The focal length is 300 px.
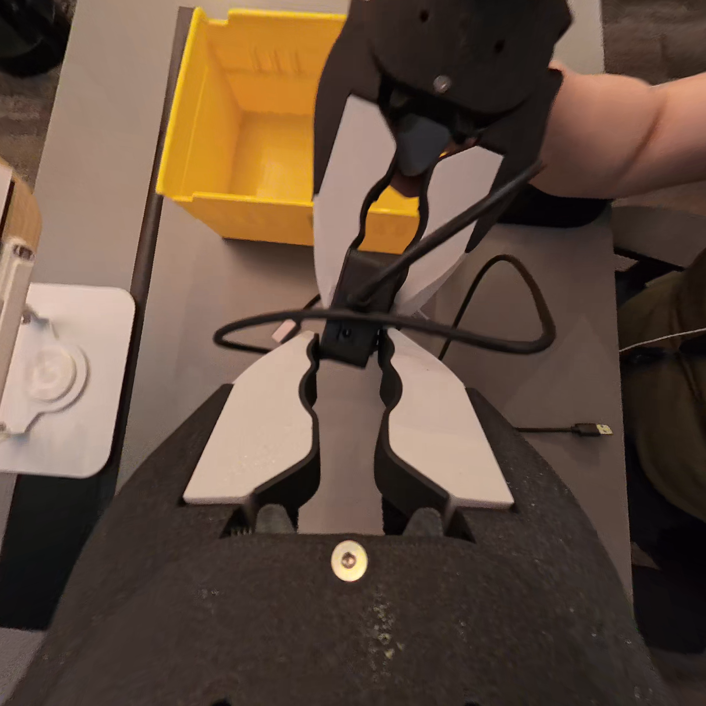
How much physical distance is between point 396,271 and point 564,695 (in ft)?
0.311

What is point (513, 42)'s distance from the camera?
11.2 centimetres

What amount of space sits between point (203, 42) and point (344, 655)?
0.493 m

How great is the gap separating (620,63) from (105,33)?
70.07 inches

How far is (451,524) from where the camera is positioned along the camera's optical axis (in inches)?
2.50

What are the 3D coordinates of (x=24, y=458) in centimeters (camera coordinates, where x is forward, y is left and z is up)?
(34.4, 38.2, -12.2)

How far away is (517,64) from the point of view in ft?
0.374

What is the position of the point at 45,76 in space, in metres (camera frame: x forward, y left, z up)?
(1.265, 1.315, 1.182)

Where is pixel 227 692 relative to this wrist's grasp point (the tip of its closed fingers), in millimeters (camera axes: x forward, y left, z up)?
(-107, 15, -51)

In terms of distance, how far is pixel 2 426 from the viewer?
0.332 m

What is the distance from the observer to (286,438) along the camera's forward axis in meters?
0.076

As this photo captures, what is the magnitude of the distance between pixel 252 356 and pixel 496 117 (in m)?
0.316

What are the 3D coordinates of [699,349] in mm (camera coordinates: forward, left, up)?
(347, -407, 4)

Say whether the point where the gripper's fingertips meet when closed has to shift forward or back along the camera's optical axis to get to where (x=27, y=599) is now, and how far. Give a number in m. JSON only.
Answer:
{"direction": "forward", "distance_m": 0.182}

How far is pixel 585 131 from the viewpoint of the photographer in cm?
27.8

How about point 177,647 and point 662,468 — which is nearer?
point 177,647

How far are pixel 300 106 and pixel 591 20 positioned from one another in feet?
1.394

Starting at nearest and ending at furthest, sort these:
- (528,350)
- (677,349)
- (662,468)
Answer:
1. (528,350)
2. (677,349)
3. (662,468)

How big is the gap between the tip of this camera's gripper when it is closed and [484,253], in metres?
0.306

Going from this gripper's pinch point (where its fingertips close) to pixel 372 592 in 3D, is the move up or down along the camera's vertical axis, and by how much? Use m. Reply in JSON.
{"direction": "down", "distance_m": 0.045}

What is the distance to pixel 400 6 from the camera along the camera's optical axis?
11.1 cm

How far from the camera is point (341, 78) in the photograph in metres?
0.121

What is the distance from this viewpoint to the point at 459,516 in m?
0.061

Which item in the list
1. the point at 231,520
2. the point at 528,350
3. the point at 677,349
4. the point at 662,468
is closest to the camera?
the point at 231,520

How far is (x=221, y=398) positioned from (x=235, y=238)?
1.161 feet

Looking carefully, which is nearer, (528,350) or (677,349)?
(528,350)

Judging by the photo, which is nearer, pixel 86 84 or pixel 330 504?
pixel 330 504
